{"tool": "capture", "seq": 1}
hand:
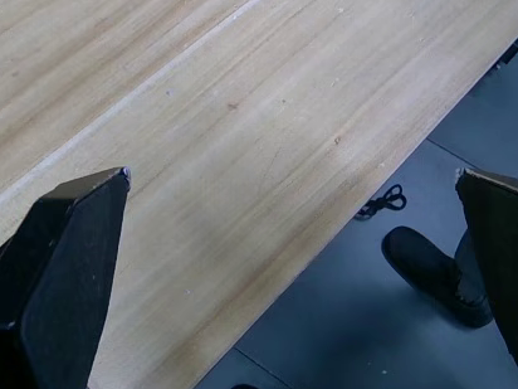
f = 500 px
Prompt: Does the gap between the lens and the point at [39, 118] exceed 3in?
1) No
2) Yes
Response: 2) Yes

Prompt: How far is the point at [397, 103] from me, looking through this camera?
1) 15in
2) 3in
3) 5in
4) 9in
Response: 4) 9in

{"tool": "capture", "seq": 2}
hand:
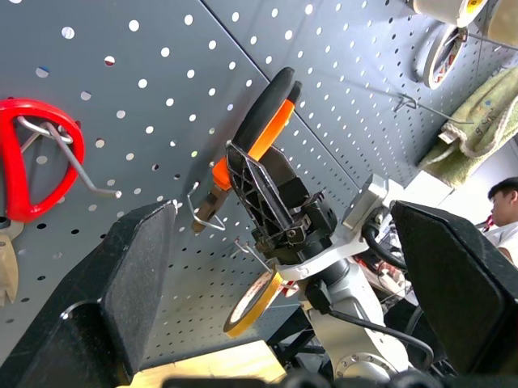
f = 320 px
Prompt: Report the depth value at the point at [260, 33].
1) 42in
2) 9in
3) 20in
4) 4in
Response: 2) 9in

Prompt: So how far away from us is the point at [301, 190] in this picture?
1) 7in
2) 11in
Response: 2) 11in

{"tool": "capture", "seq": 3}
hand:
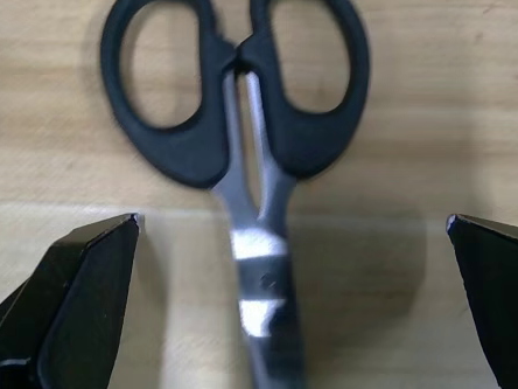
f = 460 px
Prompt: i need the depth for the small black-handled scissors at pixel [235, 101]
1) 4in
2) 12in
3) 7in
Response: 1) 4in

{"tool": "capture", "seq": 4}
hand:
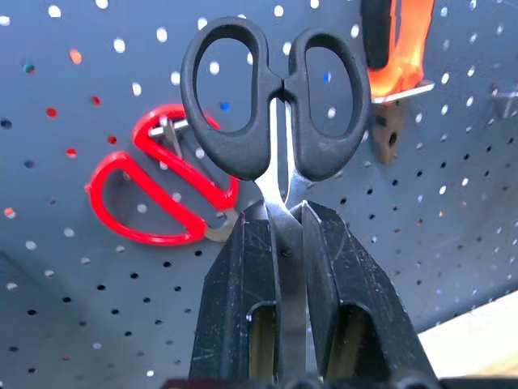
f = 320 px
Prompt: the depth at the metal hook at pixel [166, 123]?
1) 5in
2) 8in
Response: 2) 8in

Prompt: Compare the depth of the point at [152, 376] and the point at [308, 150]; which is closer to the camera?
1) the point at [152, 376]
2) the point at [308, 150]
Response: 2) the point at [308, 150]

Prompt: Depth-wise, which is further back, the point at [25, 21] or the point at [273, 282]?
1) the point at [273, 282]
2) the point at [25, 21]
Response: 2) the point at [25, 21]

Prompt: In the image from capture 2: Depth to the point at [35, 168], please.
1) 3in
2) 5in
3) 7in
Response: 3) 7in

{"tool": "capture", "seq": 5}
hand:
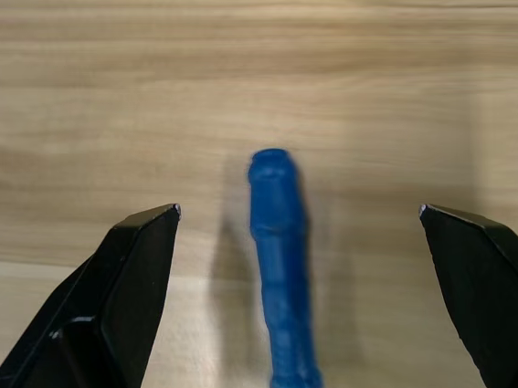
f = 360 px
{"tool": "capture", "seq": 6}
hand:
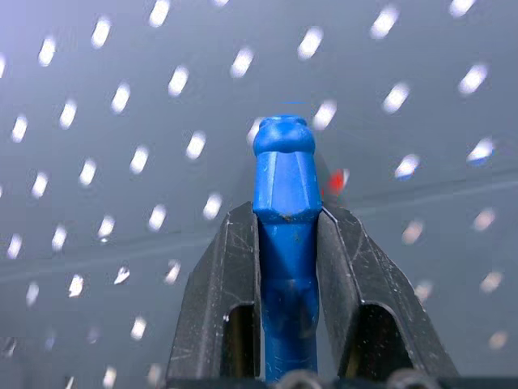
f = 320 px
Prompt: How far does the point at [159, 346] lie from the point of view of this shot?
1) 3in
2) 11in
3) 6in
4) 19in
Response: 3) 6in

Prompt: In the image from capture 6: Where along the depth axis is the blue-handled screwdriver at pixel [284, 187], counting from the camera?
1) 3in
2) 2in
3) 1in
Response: 1) 3in

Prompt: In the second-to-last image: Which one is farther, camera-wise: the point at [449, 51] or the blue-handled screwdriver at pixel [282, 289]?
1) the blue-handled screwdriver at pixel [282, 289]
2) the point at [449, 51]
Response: 2) the point at [449, 51]

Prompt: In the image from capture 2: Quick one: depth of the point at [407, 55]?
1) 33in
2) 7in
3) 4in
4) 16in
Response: 4) 16in

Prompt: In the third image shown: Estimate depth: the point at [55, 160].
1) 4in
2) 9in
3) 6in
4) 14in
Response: 1) 4in

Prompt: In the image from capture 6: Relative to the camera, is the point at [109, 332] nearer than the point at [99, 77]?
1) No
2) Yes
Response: 1) No

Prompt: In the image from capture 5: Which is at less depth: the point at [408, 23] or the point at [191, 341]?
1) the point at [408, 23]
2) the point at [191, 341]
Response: 2) the point at [191, 341]

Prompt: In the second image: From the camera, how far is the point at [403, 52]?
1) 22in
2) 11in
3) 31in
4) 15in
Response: 4) 15in

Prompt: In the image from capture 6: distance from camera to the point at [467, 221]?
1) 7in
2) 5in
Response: 2) 5in

